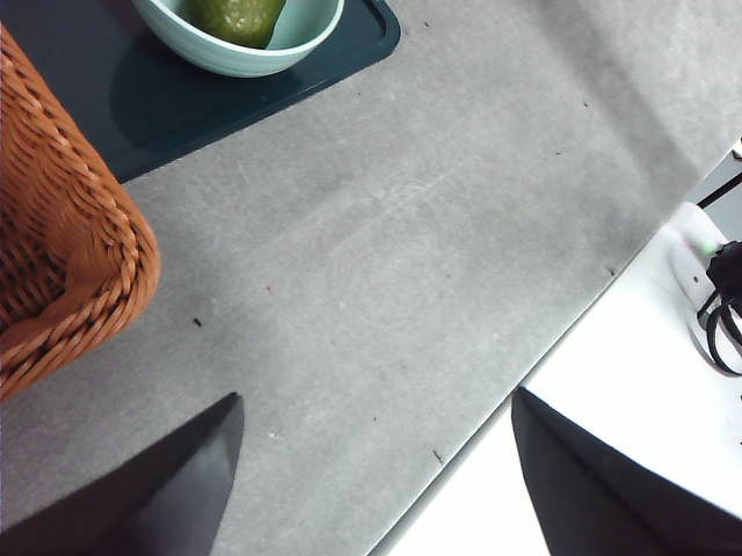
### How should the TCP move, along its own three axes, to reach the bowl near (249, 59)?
7.1 cm left, then 8.2 cm up, then 20.4 cm forward

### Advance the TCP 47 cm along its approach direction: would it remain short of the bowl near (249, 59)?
No

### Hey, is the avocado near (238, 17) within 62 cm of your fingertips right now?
Yes

